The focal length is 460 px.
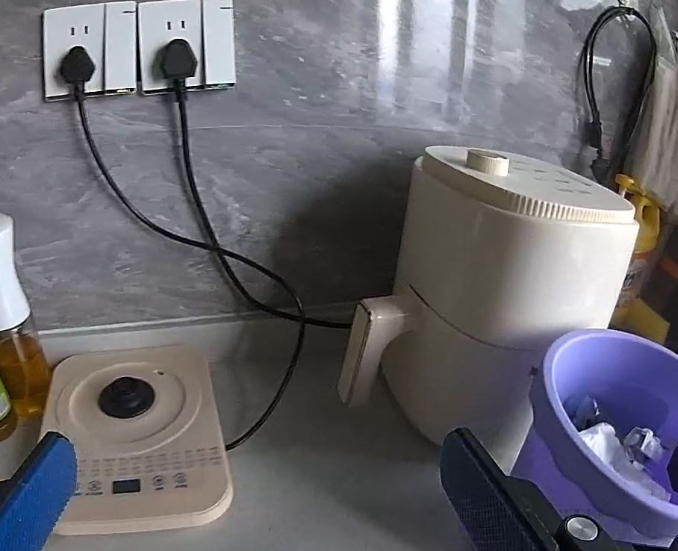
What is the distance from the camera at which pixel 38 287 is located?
408mm

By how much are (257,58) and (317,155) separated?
117 mm

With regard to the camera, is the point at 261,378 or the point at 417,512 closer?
the point at 417,512

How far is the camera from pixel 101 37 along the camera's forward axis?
0.327 meters

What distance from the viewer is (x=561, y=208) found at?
309 mm

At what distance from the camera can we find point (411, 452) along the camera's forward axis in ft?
1.373

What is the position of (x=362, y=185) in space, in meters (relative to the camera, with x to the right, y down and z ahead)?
(0.027, -0.098, 0.496)

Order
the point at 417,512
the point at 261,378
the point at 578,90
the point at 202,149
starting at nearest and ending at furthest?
1. the point at 417,512
2. the point at 202,149
3. the point at 261,378
4. the point at 578,90

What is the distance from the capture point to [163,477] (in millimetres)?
322

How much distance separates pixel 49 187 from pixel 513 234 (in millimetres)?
408

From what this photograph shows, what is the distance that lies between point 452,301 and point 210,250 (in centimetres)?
23.2

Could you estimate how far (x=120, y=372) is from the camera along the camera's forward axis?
425 mm

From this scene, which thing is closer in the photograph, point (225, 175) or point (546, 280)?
point (546, 280)

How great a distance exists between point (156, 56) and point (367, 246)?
0.306 m

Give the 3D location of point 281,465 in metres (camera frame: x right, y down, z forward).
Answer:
(-0.047, 0.170, 0.385)

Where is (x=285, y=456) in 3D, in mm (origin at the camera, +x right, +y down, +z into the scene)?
(-45, 165, 395)

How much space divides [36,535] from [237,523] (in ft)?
0.958

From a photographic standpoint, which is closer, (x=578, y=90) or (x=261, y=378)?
(x=261, y=378)

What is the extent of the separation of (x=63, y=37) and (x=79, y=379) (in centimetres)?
33.7

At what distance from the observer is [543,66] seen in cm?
50.8

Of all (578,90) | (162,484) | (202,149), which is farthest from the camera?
(578,90)

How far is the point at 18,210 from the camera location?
0.367 m

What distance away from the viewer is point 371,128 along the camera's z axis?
47.0 centimetres
